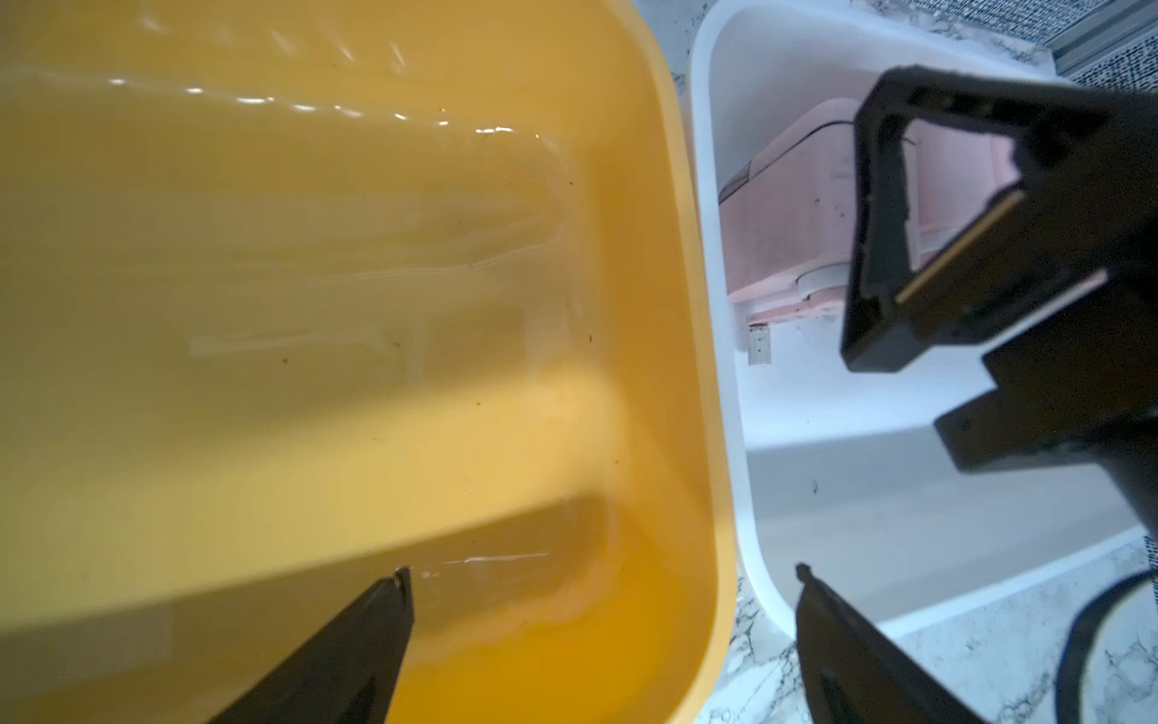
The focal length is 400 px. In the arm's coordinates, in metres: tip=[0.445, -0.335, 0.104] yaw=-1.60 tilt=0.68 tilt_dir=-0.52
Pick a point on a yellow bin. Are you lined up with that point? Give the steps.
Yellow bin: pixel (683, 282)
Spot straight below the gripper: (521, 516)
Gap right in the picture ≈ 0.038 m
Gap up in the picture ≈ 0.081 m
Picture right, in the arm's axes = (cos(yaw), sin(yaw)) = (cos(-1.60), sin(-1.60)) = (-0.029, -1.000)
Picture up, in the arm's axes = (-sin(yaw), cos(yaw)) = (1.000, -0.029)
Move = gap right · picture right + gap up · picture up = 0.038 · (-0.029, -1.000) + 0.081 · (1.000, -0.029) = (0.080, -0.040) m
New position = tip + move = (0.445, -0.335) + (0.080, -0.040) = (0.525, -0.375) m
Length of the move = √(0.080² + (-0.040)²) = 0.089 m
Lined up (within 0.02 m)? 0.089 ≥ 0.02, so no
